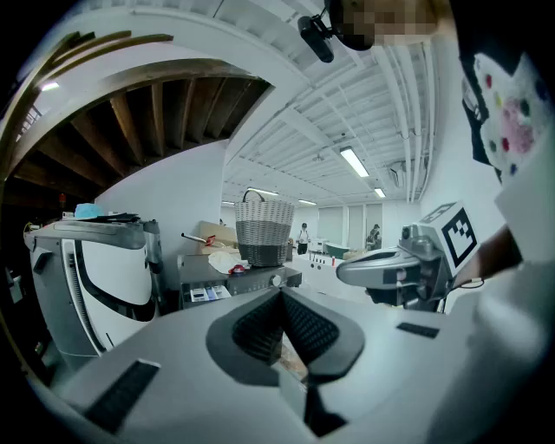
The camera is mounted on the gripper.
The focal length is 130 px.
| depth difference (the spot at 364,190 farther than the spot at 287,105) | 2.96 metres |
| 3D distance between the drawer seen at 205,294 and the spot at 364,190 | 5.23 metres |
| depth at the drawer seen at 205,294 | 0.48 metres |
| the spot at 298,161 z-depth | 2.88 metres |
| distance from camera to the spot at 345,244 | 5.17 metres |
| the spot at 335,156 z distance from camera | 2.13 metres |
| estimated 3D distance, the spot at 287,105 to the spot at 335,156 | 1.35 metres |
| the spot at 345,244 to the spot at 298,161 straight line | 4.14 metres |
